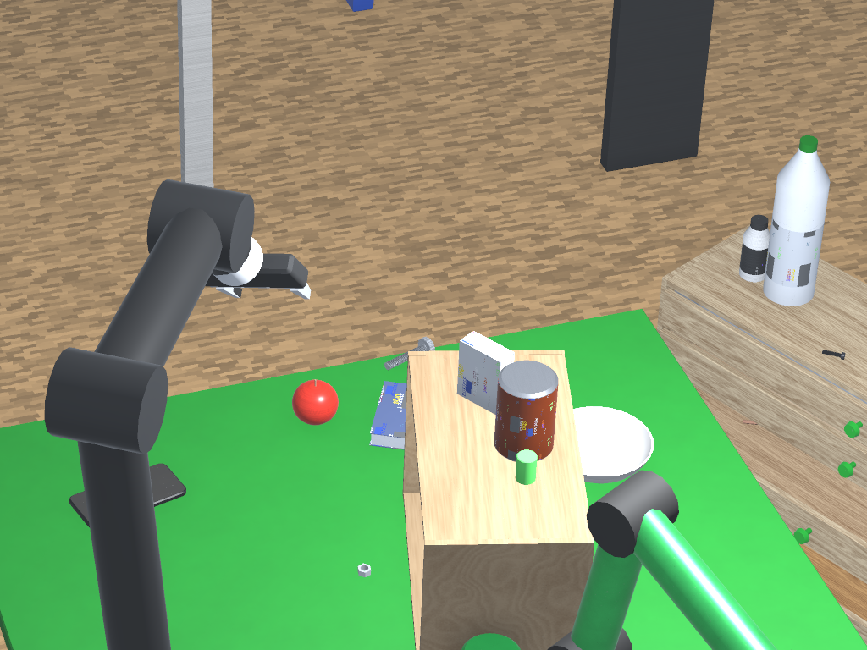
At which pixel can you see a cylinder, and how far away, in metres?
(526,467), 3.511 metres

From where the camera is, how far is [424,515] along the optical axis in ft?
11.405

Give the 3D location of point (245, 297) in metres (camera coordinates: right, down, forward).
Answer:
(-0.367, -0.054, 5.642)

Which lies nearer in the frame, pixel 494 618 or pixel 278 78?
pixel 494 618

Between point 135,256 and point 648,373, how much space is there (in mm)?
1875

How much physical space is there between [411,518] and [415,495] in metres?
0.047

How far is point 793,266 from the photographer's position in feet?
16.027

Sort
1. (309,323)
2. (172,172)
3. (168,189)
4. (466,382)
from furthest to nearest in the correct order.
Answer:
(172,172), (309,323), (466,382), (168,189)

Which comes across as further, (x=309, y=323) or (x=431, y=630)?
(x=309, y=323)

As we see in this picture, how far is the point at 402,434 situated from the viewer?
394.5cm

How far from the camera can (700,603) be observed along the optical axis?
10.115 ft

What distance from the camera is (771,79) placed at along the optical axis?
6347mm

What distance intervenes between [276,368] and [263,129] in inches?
32.33

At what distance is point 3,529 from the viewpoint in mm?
3794

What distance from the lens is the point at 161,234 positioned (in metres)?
3.343

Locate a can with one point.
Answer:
(526, 409)

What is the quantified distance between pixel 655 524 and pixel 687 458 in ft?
2.684

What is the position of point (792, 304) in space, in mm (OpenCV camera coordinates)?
(615, -36, 4934)

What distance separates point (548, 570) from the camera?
11.385ft
